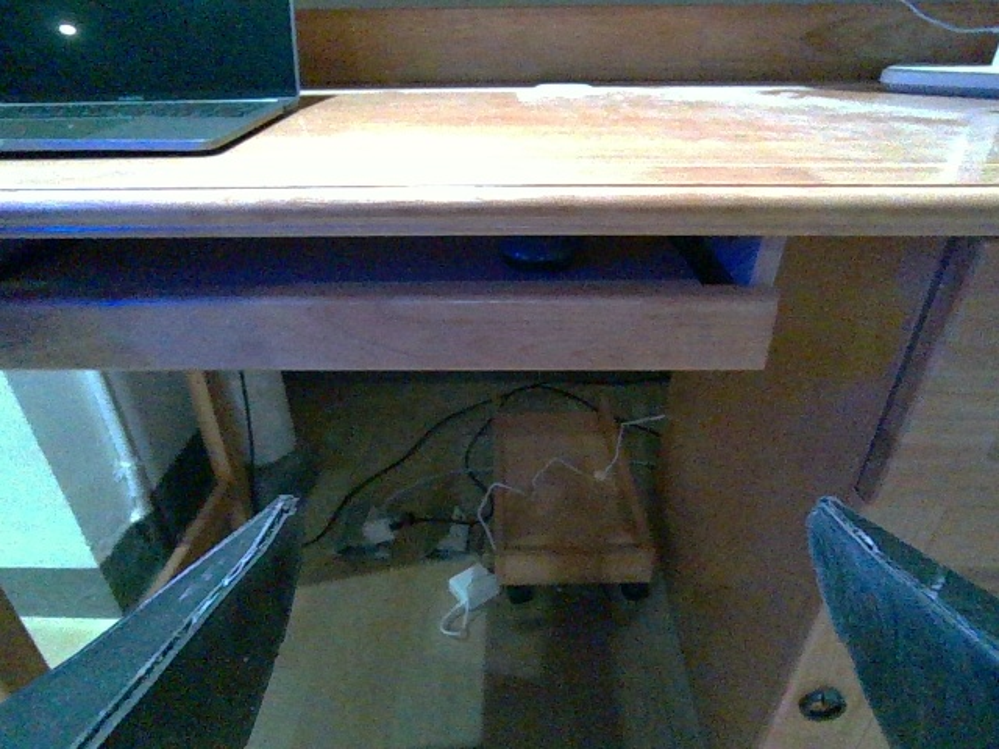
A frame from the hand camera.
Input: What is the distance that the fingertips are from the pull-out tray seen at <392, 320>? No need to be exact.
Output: 265 mm
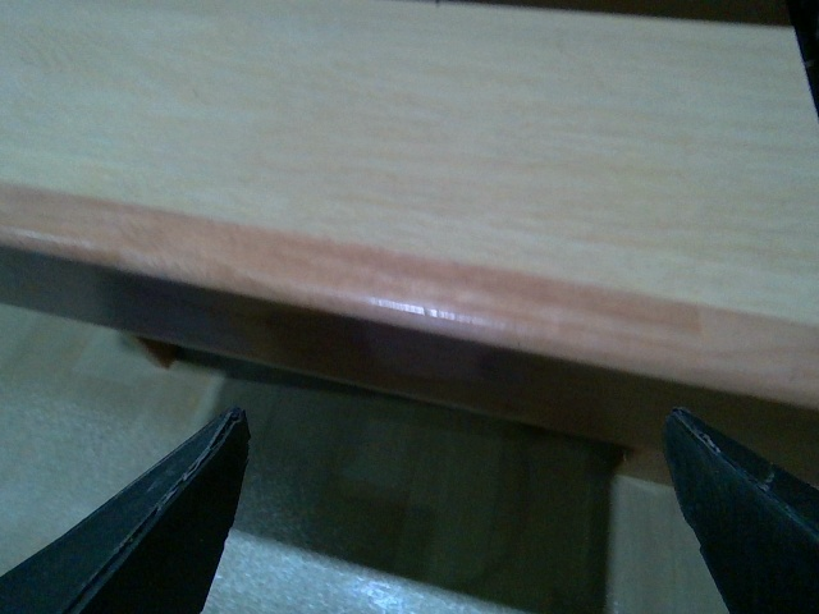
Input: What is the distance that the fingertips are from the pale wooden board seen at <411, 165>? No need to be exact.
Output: 111 mm
